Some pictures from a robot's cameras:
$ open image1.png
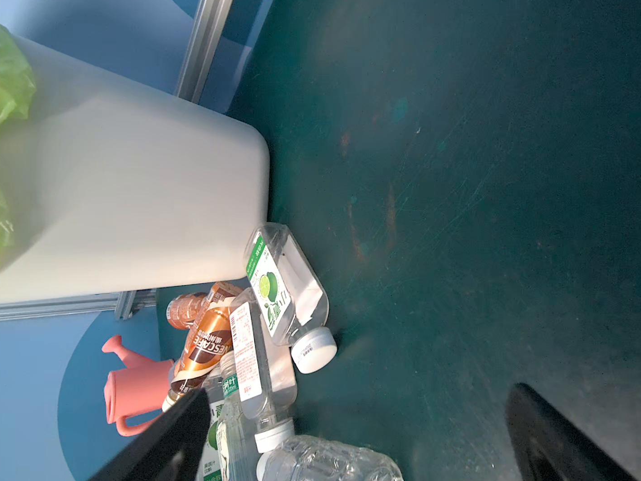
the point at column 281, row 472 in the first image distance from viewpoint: 255 millimeters.
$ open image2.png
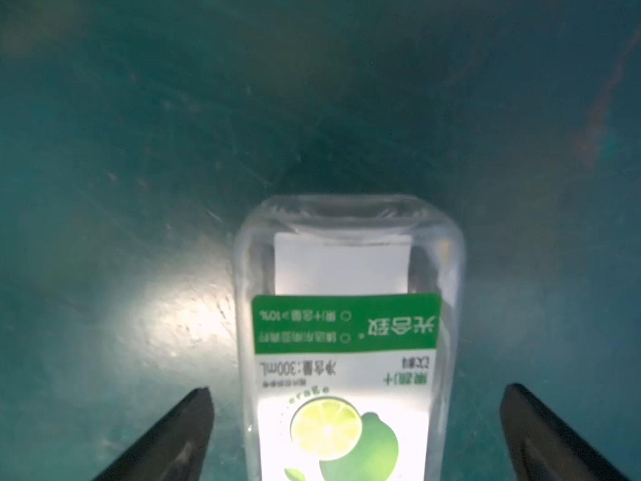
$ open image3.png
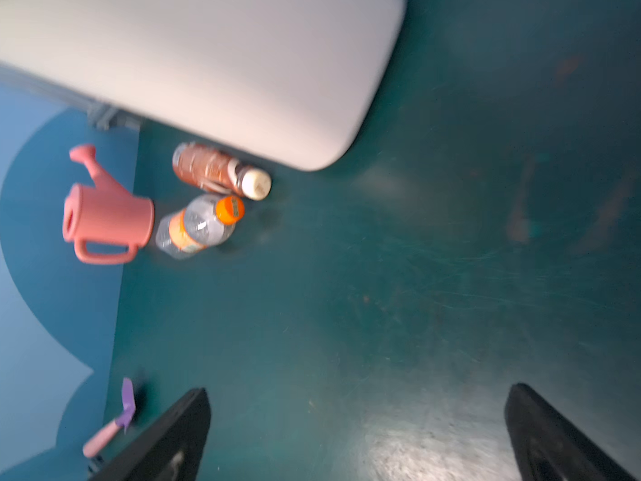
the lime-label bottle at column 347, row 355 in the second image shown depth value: 88 millimeters.
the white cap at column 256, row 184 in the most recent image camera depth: 371 millimeters.
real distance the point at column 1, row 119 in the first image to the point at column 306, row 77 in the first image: 265 millimeters.
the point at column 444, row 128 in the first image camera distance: 212 millimeters.
